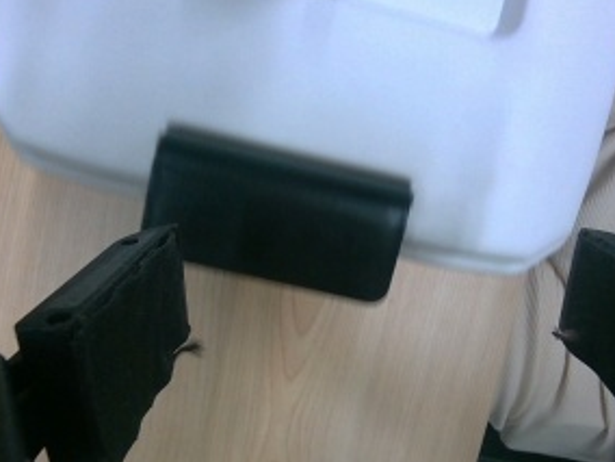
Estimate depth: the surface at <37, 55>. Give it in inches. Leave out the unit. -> 5.1
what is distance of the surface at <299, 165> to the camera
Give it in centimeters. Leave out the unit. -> 12.5
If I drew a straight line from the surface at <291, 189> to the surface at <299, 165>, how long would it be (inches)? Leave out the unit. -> 0.3
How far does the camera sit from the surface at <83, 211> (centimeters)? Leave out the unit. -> 27.6
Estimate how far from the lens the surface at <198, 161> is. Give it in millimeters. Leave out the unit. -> 123
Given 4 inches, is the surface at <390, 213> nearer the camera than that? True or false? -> false
